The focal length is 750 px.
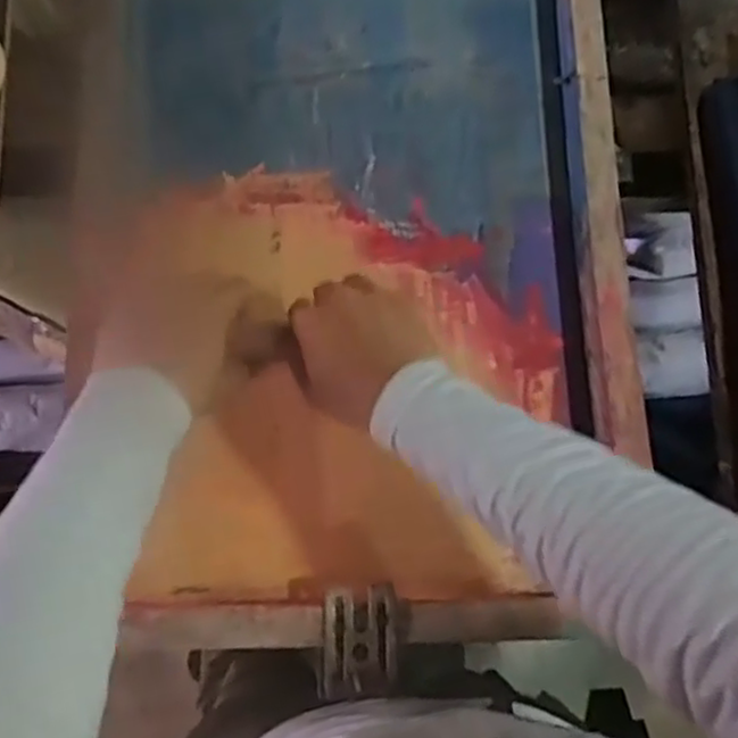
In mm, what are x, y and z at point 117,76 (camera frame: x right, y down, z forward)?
(-221, -256, 668)

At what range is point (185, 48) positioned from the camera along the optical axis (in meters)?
0.69

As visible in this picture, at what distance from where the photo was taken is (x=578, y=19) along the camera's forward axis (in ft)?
2.29

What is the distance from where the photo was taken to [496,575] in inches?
22.81

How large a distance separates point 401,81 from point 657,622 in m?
0.51

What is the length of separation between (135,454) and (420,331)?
195mm

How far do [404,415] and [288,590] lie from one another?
0.20m

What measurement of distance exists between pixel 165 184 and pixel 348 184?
6.25 inches

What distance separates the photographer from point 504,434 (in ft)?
1.42

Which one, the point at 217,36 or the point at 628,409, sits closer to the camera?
the point at 628,409

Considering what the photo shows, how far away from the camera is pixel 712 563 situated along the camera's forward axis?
0.36 meters

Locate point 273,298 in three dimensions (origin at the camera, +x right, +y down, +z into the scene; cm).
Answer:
(-8.0, -5.8, 63.2)

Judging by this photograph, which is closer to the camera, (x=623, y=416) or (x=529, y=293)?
(x=623, y=416)

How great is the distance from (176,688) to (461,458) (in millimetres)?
1106

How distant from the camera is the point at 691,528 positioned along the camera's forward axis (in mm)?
377

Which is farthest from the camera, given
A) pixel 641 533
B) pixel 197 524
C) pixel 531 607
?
pixel 197 524

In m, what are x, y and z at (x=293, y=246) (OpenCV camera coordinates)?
(-0.065, -0.105, 0.655)

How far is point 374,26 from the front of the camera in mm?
717

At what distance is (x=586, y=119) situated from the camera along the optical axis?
0.67 m

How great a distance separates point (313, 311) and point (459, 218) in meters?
0.23

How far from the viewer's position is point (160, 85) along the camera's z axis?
2.211 feet

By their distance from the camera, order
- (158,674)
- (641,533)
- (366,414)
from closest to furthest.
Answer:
1. (641,533)
2. (366,414)
3. (158,674)
